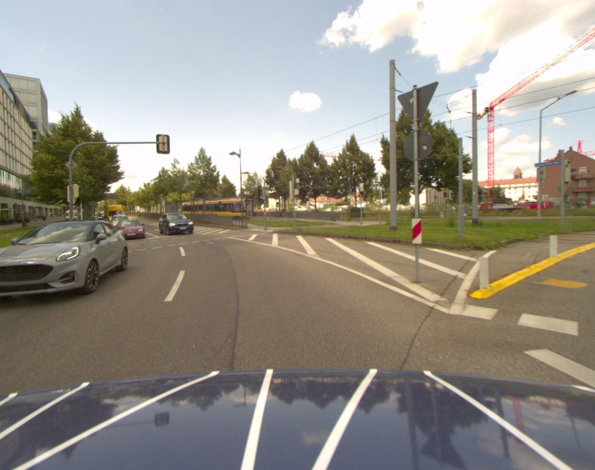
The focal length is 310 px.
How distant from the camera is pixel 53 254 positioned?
5.59 metres

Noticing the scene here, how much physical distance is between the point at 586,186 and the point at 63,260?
94.2 meters

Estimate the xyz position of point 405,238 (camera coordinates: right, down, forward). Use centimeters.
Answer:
(417, 12, 1262)

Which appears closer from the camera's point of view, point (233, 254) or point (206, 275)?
point (206, 275)

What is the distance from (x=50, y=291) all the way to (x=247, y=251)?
7.42 metres

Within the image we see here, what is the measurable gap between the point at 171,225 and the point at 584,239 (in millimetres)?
21476

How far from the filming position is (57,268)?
5306mm

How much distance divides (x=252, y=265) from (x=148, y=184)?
65866 mm

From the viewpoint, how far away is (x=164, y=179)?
159ft

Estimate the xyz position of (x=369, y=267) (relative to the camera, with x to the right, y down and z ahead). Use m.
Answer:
(1.84, 0.83, 8.37)

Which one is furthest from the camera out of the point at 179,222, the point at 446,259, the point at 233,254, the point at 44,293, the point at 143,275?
the point at 179,222

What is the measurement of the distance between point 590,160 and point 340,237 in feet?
276

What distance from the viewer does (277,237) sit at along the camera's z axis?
1735 cm

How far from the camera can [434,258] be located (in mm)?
9338

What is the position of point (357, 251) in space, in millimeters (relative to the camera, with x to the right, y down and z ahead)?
(2061, 554, 11193)

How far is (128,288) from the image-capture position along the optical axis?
22.8 ft

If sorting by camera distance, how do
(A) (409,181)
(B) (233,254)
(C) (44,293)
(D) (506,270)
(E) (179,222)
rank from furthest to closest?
(A) (409,181)
(E) (179,222)
(B) (233,254)
(D) (506,270)
(C) (44,293)

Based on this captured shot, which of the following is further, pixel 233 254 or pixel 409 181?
pixel 409 181

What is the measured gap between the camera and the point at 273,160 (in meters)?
62.8

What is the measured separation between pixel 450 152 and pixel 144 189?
59542 mm

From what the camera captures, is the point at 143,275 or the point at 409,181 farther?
the point at 409,181

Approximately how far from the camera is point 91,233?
21.9ft

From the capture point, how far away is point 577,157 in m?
71.8
